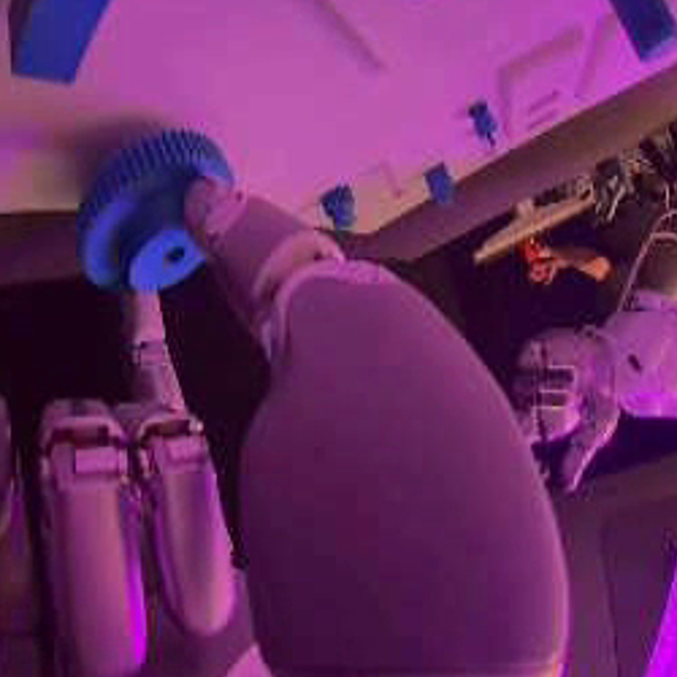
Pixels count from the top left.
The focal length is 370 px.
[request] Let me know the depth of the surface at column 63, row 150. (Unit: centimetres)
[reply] 9.2 centimetres, roughly.
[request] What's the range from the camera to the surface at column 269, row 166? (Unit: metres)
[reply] The depth is 0.178 metres.
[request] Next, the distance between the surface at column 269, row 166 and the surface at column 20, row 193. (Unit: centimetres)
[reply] 11.8 centimetres
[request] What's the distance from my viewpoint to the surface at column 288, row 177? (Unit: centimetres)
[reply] Depth: 19.8 centimetres.
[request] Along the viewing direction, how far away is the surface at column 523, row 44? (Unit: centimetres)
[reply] 15.7 centimetres or so.
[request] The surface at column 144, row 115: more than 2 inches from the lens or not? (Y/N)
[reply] Y
